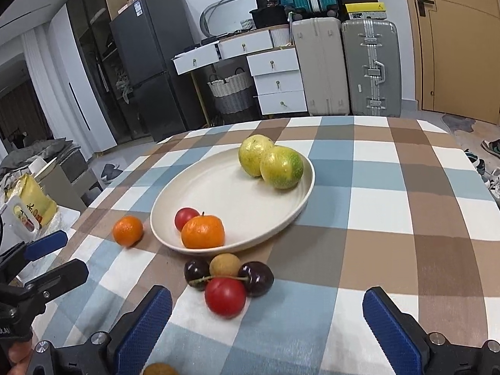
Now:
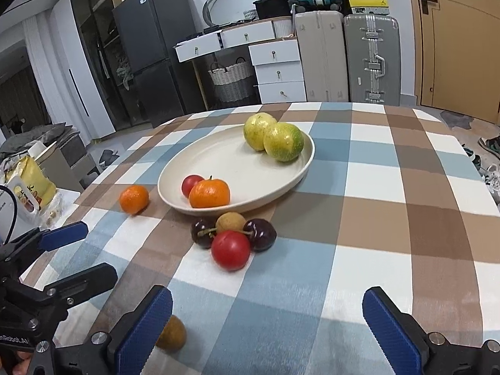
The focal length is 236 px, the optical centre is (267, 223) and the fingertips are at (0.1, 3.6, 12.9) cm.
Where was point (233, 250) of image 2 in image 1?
[227, 297]
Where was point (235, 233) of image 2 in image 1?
[229, 280]
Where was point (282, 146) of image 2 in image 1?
[280, 174]
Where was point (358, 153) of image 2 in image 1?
[362, 175]
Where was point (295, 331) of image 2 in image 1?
out of view
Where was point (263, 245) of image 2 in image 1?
[259, 291]
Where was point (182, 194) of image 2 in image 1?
[176, 228]
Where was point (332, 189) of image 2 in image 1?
[335, 220]
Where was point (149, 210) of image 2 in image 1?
[143, 242]
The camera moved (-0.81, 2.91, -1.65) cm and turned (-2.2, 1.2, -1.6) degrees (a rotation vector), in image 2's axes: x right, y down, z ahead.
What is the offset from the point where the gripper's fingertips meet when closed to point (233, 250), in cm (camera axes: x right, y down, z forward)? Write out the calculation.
Same point in image 1: (227, 297)
Lens distortion: too large to triangulate
Estimated depth ≈ 19.5 cm
Right of the camera = (x - centre x) * depth / focal length = (233 - 267) * 19.5 / 236 = -2.8 cm
Down from the camera = (y - centre y) * depth / focal length = (250 - 223) * 19.5 / 236 = 2.2 cm
Offset = (right, down, depth) - fingertips = (-2.8, 2.2, 19.5) - (0.1, 3.6, 12.9) = (-2.9, -1.4, 6.6) cm
Between the fingers? no
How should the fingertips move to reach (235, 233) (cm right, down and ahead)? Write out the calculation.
Same point in image 1: (229, 280)
Lens distortion: small
Corrected for the turn = (229, 280) rotated by (2.2, -1.2, 1.6) degrees = (223, 270)
Parallax in y = 270 - 233 = 37 px
Pixels from centre = 270 - 223 = 47 px
Depth = (focal length * move down - pixels from centre * move ahead) / parallax = (236 * 2.91 - 47 * (-1.65)) / 37 = (686.76 - (-77.55)) / 37 = 764.31 / 37 = 20.7 cm
Right of the camera = (x - centre x) * depth / focal length = (235 - 267) * 20.7 / 236 = -2.8 cm
Down from the camera = (y - centre y) * depth / focal length = (233 - 223) * 20.7 / 236 = 0.9 cm
Offset = (right, down, depth) - fingertips = (-2.8, 0.9, 20.7) - (0.1, 3.6, 12.9) = (-2.9, -2.7, 7.8) cm
Between the fingers? no
